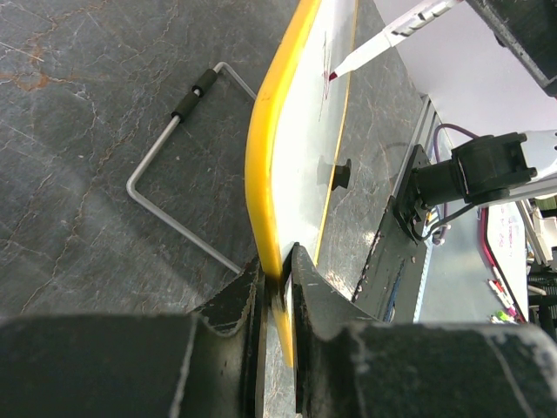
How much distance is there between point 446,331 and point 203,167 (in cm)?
23.9

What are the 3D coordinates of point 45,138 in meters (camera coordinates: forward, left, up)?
(0.183, 0.129, 0.038)

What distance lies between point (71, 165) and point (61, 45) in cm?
7.5

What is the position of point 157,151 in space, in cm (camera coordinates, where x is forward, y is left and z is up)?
(23.0, 8.5, 4.0)

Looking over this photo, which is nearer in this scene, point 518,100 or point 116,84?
point 116,84

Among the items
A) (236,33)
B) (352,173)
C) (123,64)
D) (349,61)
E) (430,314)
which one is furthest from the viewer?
(430,314)

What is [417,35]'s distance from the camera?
0.663 meters

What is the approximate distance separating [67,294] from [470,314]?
0.633m

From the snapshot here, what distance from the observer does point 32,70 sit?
186mm

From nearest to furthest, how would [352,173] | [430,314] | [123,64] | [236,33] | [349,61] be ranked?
[349,61]
[123,64]
[236,33]
[352,173]
[430,314]

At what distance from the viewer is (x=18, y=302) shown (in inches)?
6.24

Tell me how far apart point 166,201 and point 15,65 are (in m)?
0.108

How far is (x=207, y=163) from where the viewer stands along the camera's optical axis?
0.849 feet

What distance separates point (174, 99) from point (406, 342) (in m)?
0.255

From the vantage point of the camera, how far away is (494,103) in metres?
0.710

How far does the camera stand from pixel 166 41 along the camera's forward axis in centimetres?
25.8

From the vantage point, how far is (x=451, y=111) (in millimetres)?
751

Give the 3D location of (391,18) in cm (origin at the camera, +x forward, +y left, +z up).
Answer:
(66.1, -21.0, 37.3)

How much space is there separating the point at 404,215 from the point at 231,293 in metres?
0.430

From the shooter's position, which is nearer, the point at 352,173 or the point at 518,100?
the point at 352,173

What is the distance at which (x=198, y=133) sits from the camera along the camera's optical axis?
259 millimetres

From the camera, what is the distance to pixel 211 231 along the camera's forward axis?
24.7cm

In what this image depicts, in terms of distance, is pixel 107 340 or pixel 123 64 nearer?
pixel 107 340
